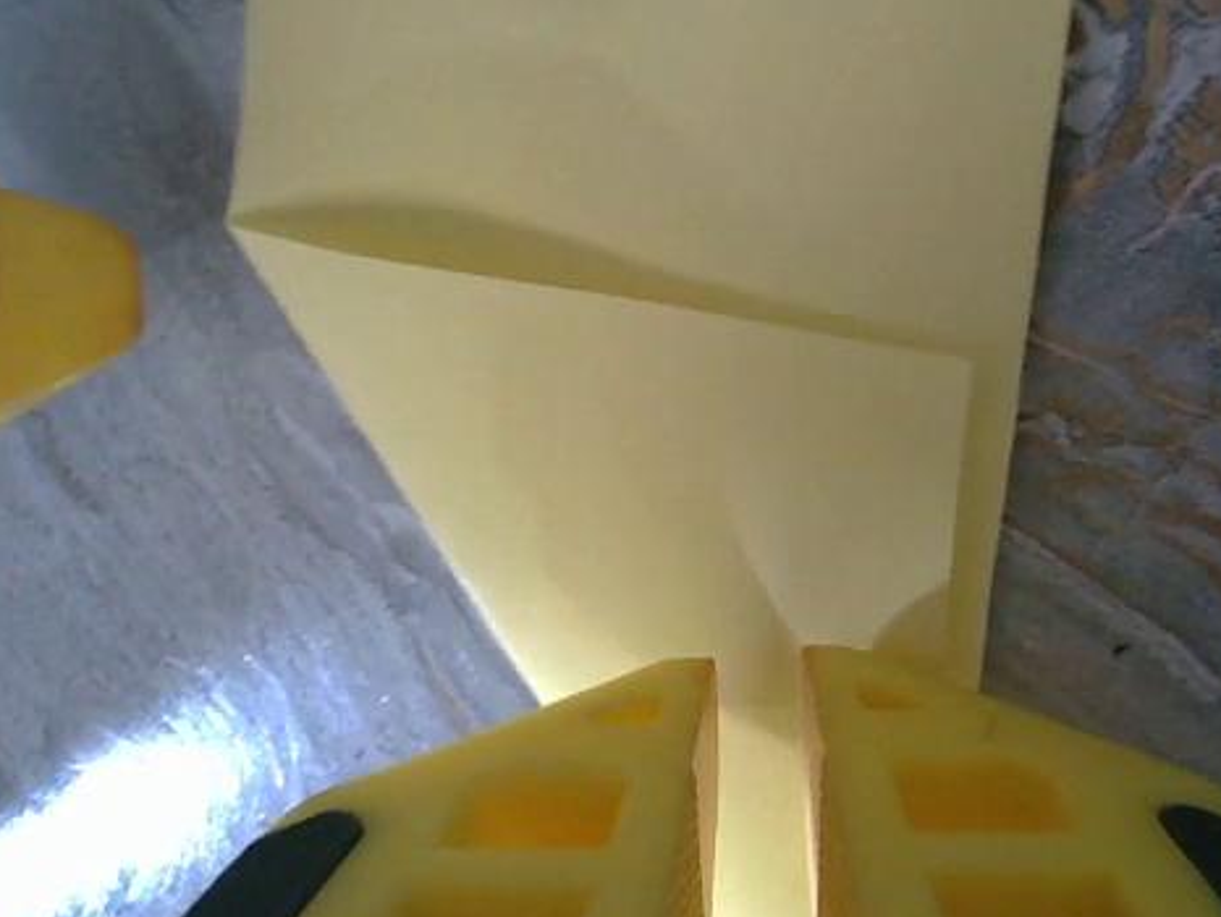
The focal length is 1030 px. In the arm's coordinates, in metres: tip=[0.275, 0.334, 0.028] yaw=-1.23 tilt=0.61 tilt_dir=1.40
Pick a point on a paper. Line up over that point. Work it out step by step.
Paper: at (656, 40)
Where the gripper would land: (808, 661)
Gap right in the picture ≈ -0.014 m
Gap up in the picture ≈ 0.060 m
Picture right, in the arm's axes = (cos(yaw), sin(yaw)) = (cos(-1.23), sin(-1.23)) = (0.334, -0.942)
Picture up, in the arm's axes = (-sin(yaw), cos(yaw)) = (0.942, 0.334)
Move = gap right * picture right + gap up * picture up = -0.014 * (0.334, -0.942) + 0.060 * (0.942, 0.334) = (0.052, 0.033) m
Goal = tip + move = (0.275, 0.334) + (0.052, 0.033) = (0.327, 0.367) m
Length of the move = sqrt(0.052^2 + 0.033^2) = 0.062 m
Lined up before the move (within 0.02 m)? 0.062 >= 0.02, so no
